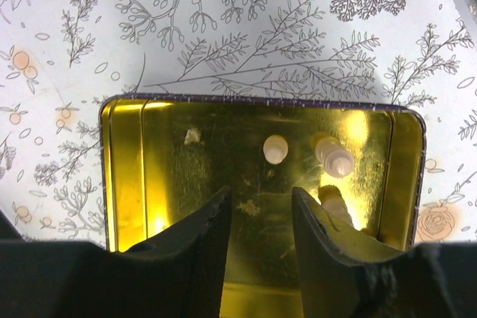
**how much further forward from the jaw tips to the gold tin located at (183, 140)
(1) 58 millimeters
(2) 40 millimeters**
1

**How far left or right of the fingertips is the gold tin?
(1) right: 55 millimeters
(2) left: 55 millimeters**
2

